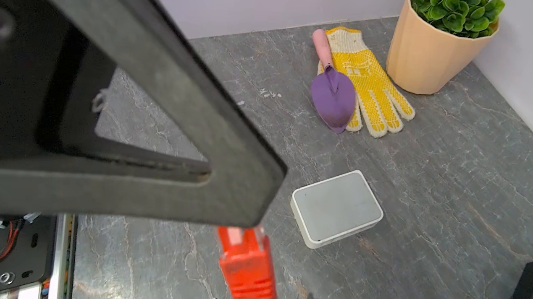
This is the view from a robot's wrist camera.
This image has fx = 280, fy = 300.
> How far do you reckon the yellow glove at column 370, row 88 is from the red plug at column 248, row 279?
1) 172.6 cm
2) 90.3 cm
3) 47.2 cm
3
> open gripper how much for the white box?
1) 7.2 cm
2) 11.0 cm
1
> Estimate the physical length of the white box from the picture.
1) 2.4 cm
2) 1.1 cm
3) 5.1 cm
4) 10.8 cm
4
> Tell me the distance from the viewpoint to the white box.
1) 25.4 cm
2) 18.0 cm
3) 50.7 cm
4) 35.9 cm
4
